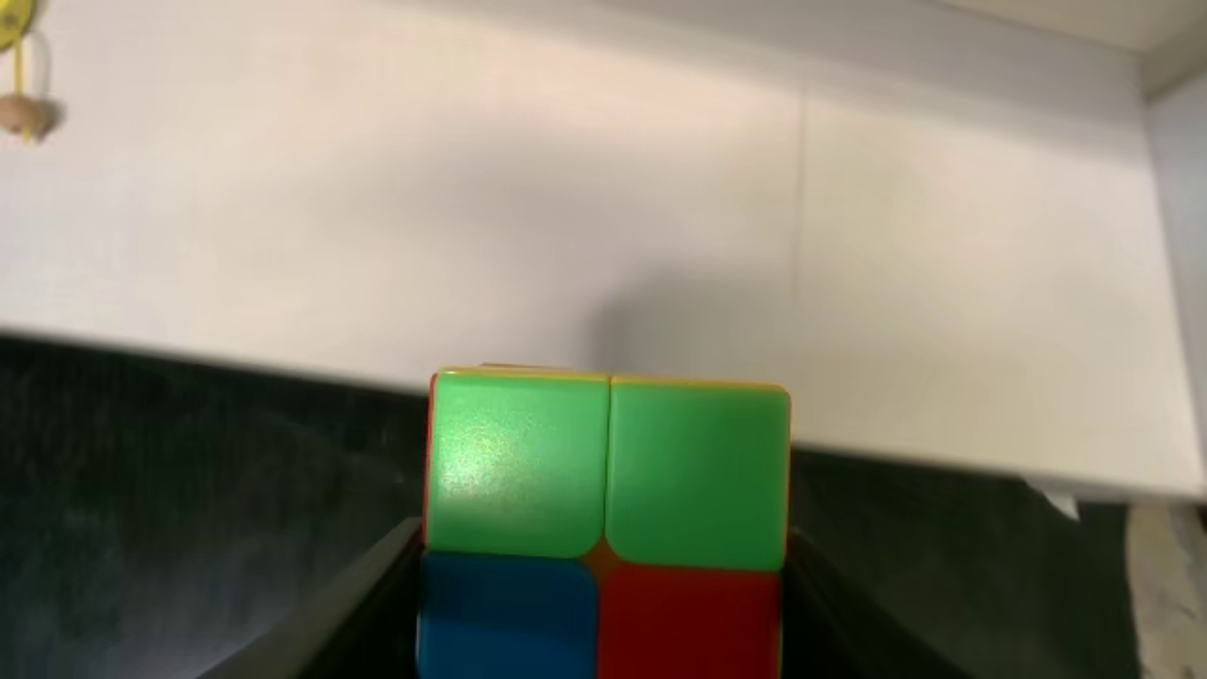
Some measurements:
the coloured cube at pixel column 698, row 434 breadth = 1 inch
